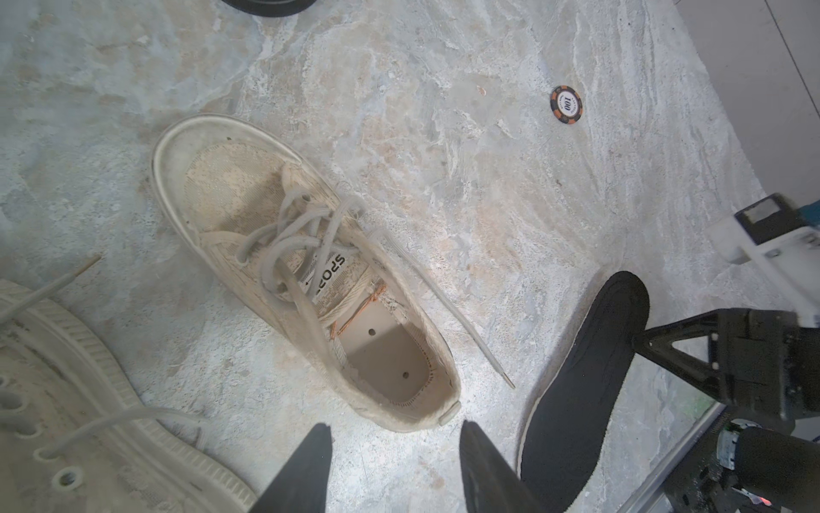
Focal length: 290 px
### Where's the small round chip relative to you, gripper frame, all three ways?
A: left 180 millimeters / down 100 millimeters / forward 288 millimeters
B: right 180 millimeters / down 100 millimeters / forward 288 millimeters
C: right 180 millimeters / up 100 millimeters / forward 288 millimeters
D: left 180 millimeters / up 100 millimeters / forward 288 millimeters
C

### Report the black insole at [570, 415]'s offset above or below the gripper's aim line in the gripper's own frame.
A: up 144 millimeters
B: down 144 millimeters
B

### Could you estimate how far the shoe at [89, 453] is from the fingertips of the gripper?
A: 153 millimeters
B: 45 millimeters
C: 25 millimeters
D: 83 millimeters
A

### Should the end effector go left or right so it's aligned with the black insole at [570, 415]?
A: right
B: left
A

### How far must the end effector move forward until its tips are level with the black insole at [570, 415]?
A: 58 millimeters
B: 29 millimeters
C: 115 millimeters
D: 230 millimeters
C

